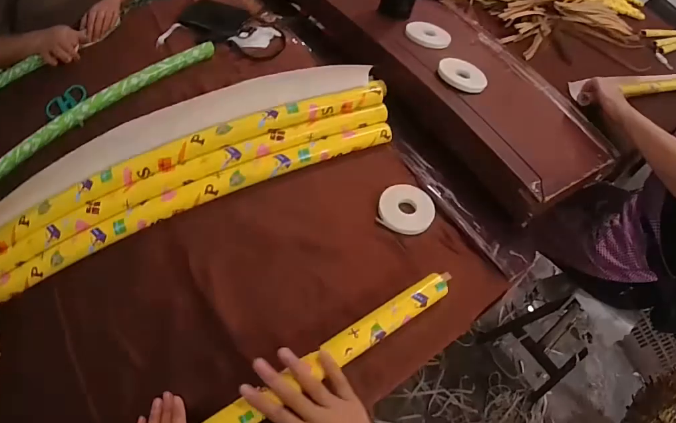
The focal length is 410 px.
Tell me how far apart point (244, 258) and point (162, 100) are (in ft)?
1.110

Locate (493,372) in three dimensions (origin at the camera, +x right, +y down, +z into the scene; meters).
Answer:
(0.502, 0.523, 1.195)

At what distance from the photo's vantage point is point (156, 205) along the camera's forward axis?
0.481 m

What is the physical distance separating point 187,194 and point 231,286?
13.3cm

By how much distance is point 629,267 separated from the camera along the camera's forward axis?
0.705 meters

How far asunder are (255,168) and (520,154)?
1.212 ft

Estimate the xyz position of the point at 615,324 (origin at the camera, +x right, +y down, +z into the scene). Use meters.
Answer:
(0.647, 0.251, 0.774)

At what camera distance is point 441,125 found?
59.8 cm

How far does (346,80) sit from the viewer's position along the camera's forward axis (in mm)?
603

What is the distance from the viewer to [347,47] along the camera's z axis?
0.717 m

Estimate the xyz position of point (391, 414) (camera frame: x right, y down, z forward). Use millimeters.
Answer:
(140, 588, 1085)

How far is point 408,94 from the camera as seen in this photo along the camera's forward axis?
2.094 feet

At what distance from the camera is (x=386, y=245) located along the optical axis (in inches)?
19.75

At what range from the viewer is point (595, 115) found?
0.651 metres

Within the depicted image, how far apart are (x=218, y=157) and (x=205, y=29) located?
1.333ft

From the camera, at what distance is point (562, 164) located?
55.0 centimetres
